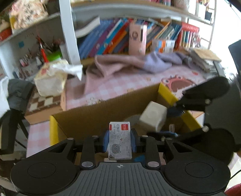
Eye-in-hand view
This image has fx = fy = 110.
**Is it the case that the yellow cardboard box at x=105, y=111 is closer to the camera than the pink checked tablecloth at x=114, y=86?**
Yes

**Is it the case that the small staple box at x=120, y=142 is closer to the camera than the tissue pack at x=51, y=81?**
Yes

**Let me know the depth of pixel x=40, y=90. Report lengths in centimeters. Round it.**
Roughly 28 centimeters.

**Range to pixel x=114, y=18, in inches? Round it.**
17 inches, roughly.

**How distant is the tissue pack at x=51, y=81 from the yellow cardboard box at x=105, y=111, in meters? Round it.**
About 0.20 meters, straight-line.

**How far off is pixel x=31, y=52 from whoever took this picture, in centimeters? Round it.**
Depth: 48 centimeters.

